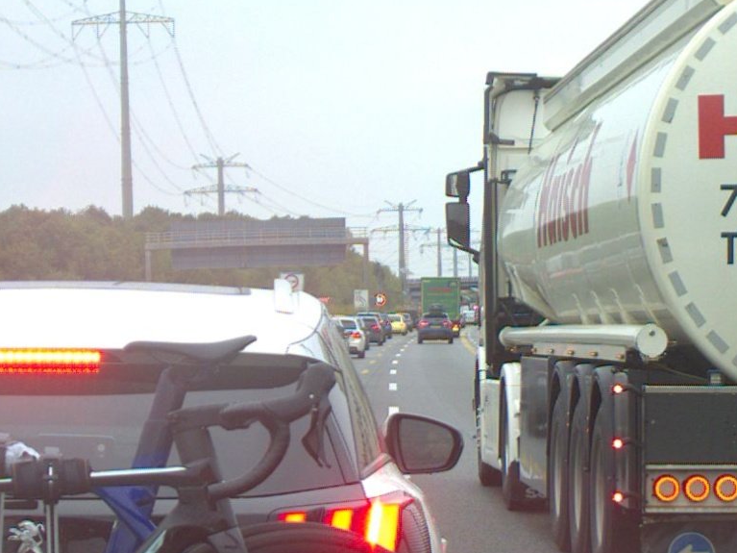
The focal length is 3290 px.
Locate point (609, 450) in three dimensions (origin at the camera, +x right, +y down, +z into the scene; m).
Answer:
(1.43, 1.03, 19.54)

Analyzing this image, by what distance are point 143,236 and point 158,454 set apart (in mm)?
450

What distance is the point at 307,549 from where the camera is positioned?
634 centimetres

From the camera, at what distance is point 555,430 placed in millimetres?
24290

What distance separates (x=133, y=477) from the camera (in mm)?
5939

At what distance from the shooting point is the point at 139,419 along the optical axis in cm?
628

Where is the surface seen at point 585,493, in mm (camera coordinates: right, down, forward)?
(1370, 1366, 20840)

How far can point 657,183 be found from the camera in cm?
1643

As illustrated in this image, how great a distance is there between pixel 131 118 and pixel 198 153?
15 cm

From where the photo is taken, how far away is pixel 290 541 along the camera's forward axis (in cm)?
629

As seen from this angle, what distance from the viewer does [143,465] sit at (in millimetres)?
6020

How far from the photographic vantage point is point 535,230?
86.5 ft

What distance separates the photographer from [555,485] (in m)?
24.3

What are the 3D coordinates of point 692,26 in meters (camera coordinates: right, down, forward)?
(1.85, -1.42, 18.94)

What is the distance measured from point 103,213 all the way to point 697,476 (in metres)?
10.5

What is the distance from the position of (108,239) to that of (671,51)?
47.6 feet
